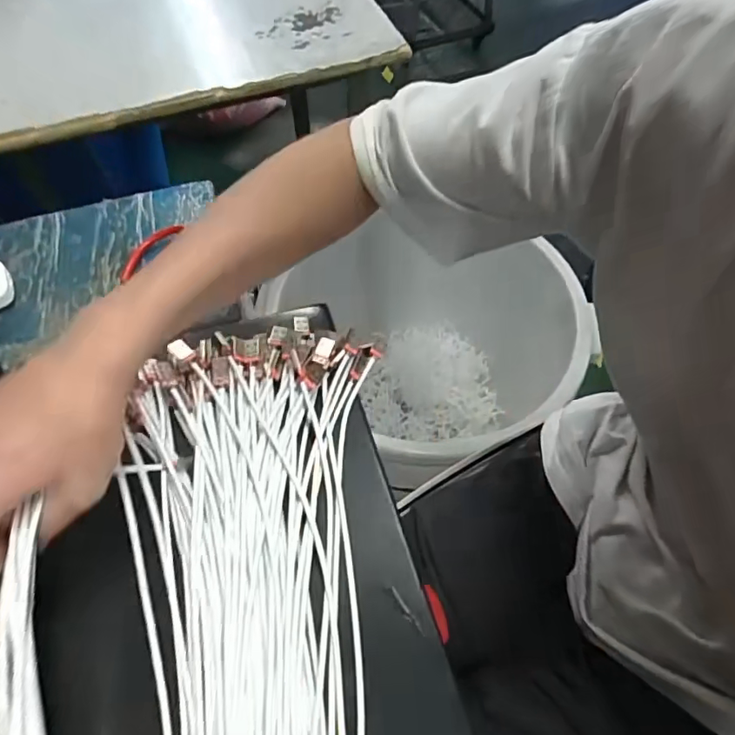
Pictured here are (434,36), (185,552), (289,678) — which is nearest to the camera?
(289,678)

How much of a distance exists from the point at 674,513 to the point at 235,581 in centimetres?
32.4

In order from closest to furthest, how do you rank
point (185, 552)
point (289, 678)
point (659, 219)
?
point (659, 219)
point (289, 678)
point (185, 552)

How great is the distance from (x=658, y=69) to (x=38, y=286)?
1.589 feet

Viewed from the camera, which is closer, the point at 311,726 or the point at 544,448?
the point at 311,726

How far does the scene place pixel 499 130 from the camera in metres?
0.29

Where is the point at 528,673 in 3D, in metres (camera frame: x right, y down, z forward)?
(0.143, 0.273, 0.491)

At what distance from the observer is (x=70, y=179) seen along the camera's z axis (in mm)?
1212

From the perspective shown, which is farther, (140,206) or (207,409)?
(140,206)

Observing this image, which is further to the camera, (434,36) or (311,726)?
(434,36)

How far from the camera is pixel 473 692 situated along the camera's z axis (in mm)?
461

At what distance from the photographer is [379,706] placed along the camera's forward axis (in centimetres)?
49.6

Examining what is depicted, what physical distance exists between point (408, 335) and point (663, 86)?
1025 millimetres

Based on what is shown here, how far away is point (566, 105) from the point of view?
0.881 feet

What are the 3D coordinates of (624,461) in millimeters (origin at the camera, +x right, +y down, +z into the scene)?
(236, 86, 501)

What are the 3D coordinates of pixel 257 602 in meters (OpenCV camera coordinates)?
(-0.064, 0.136, 0.311)

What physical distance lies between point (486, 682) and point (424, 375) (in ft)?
2.60

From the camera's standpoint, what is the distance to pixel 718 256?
251mm

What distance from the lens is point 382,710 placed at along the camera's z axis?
494mm

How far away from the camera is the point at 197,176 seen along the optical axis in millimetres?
1632

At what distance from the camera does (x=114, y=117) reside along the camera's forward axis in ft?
2.17

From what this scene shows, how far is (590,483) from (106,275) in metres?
0.49

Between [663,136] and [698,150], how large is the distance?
0.051ft
